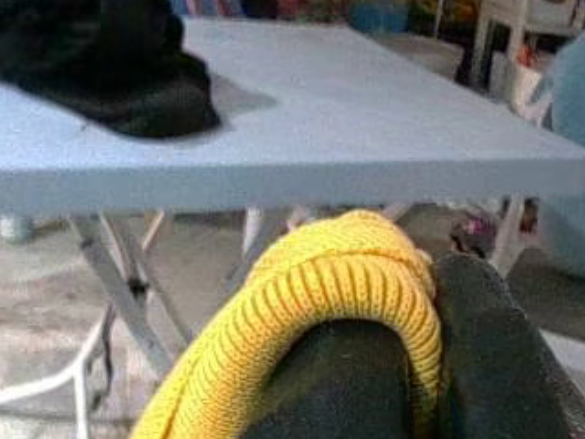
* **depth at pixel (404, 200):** 67.9 centimeters
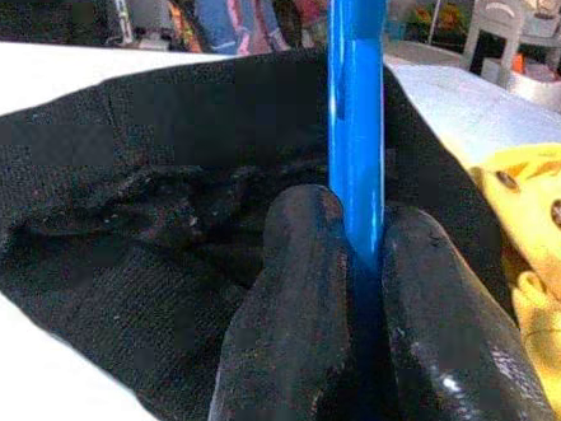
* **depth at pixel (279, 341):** 6.1 centimeters
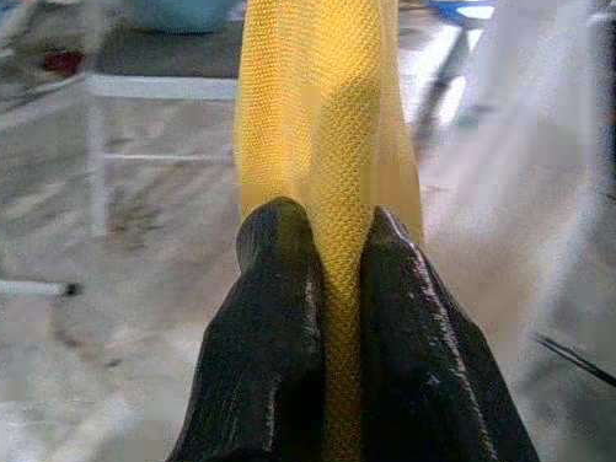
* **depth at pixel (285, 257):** 6.9 centimeters
